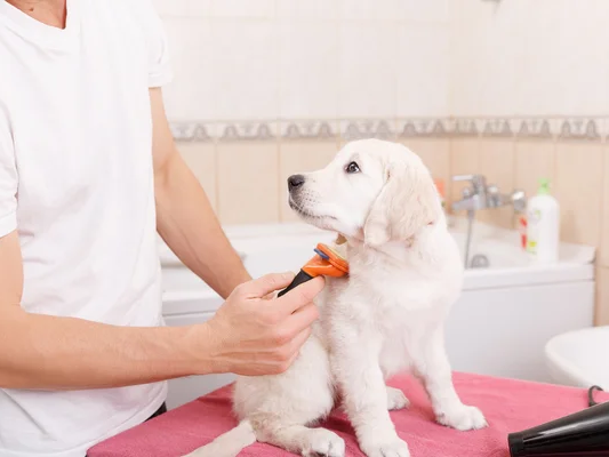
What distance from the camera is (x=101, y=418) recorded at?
3.63 ft

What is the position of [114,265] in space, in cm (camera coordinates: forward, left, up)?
(110, 28, -5)

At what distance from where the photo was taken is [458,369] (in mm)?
2067

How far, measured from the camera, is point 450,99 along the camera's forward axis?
295 cm

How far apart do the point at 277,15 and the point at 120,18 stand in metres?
1.65

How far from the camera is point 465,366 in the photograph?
2074 millimetres

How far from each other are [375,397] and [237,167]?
1.84 metres

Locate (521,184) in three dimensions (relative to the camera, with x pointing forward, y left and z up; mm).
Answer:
(2470, -724, 147)

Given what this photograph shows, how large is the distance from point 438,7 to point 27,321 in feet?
7.80

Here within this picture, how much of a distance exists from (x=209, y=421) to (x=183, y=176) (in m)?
0.43

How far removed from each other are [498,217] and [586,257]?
1.74 ft

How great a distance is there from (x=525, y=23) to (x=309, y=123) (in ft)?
2.82

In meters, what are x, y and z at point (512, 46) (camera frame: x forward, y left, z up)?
(2.45, -0.69, 0.60)

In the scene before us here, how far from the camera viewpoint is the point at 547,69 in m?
2.25

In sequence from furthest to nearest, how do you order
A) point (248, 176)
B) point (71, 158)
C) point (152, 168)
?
point (248, 176) → point (152, 168) → point (71, 158)

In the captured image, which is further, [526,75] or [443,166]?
[443,166]

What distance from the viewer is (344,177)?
3.72 feet

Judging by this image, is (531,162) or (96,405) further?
(531,162)

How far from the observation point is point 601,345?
151cm

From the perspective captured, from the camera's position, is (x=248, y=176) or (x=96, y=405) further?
(x=248, y=176)

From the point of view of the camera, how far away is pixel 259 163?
2.79m

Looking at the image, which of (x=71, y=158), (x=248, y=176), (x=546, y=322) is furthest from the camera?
(x=248, y=176)

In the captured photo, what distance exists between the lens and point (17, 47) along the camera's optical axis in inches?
38.6
